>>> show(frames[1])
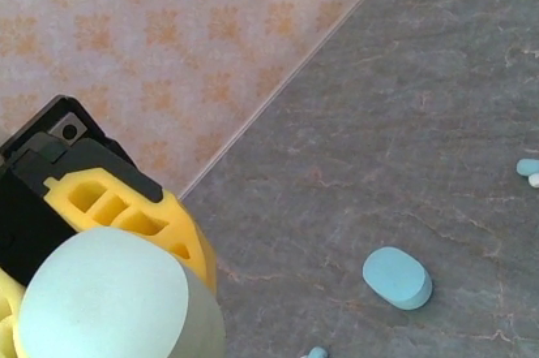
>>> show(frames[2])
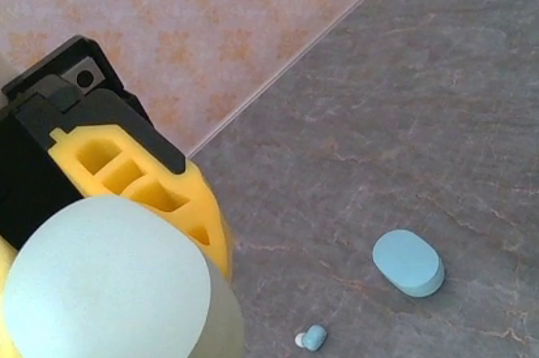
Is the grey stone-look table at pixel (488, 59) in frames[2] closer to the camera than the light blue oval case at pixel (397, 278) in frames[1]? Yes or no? no
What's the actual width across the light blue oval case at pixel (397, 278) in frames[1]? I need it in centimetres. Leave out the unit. 4.2
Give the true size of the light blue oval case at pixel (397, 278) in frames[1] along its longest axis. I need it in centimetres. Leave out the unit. 6.2
